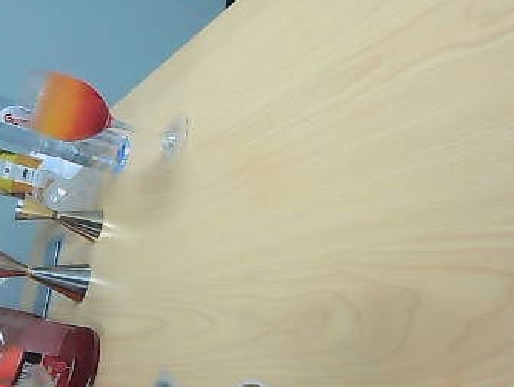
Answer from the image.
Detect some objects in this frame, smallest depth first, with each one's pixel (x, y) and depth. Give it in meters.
- glass cup: [66, 108], 0.806 m
- metal jigger: [88, 224], 1.054 m

